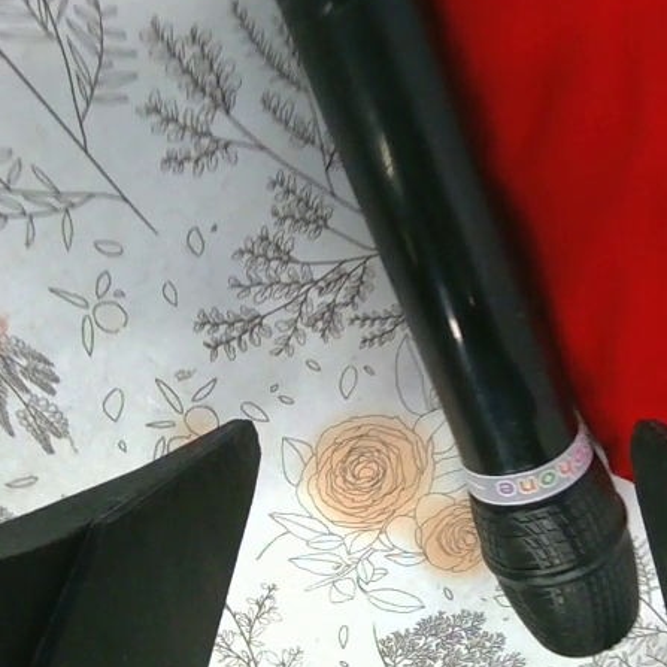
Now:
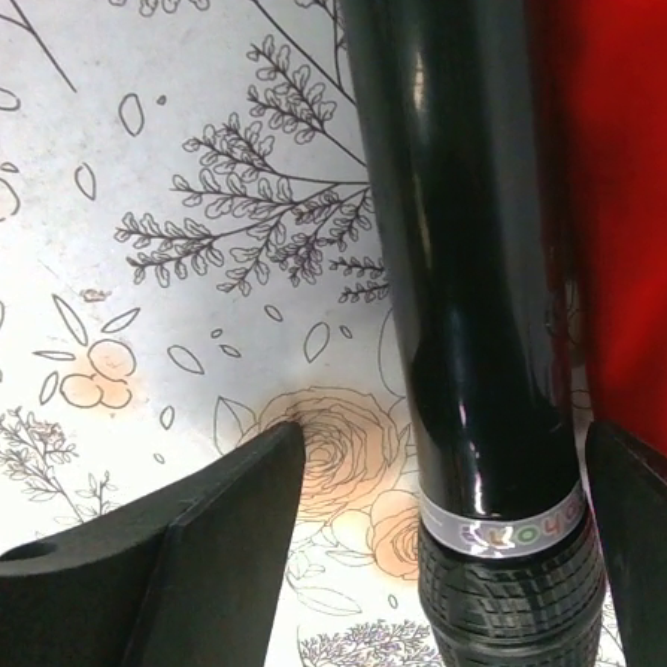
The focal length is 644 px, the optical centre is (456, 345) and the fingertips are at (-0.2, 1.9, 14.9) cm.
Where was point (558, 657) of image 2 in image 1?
[600, 577]
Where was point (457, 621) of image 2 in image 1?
[514, 564]
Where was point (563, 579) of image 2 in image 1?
[586, 510]
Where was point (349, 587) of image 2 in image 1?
[410, 585]
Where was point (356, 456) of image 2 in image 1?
[395, 469]
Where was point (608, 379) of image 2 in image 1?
[573, 362]
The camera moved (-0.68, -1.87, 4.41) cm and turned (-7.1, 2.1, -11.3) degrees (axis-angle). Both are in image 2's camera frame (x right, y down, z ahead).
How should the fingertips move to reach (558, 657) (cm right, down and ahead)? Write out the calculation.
Same point in image 1: (600, 577)
Lens distortion: small
With the camera's turn undone = (600, 577) rotated by (7.1, -2.1, 11.3) degrees = (532, 510)
Parallax in y = 510 - 657 = -147 px
Pixels from centre = 510 - 345 = 165 px
Depth = (focal length * move down - pixels from centre * move ahead) / parallax = (644 * (-1.87) - 165 * 4.41) / (-147) = (-1204.28 - 727.65) / (-147) = -1931.93 / (-147) = 13.1 cm
Right of the camera = (x - centre x) * depth / focal length = (558 - 456) * 13.1 / 644 = 2.1 cm
Down from the camera = (y - centre y) * depth / focal length = (657 - 345) * 13.1 / 644 = 6.3 cm
Offset = (right, down, depth) - fingertips = (2.1, 6.3, 13.1) - (-0.2, 1.9, 14.9) = (2.3, 4.4, -1.8) cm
Between the fingers? maybe
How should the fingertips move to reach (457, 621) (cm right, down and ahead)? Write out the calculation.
Same point in image 1: (514, 564)
Lens distortion: small
With the camera's turn undone = (514, 564) rotated by (7.1, -2.1, 11.3) degrees = (454, 483)
Parallax in y = 483 - 621 = -138 px
Pixels from centre = 483 - 345 = 138 px
Depth = (focal length * move down - pixels from centre * move ahead) / parallax = (644 * (-1.87) - 138 * 4.41) / (-138) = (-1204.28 - 608.58) / (-138) = -1812.86 / (-138) = 13.1 cm
Right of the camera = (x - centre x) * depth / focal length = (457 - 456) * 13.1 / 644 = 0.0 cm
Down from the camera = (y - centre y) * depth / focal length = (621 - 345) * 13.1 / 644 = 5.6 cm
Offset = (right, down, depth) - fingertips = (0.0, 5.6, 13.1) - (-0.2, 1.9, 14.9) = (0.2, 3.7, -1.8) cm
Between the fingers? maybe
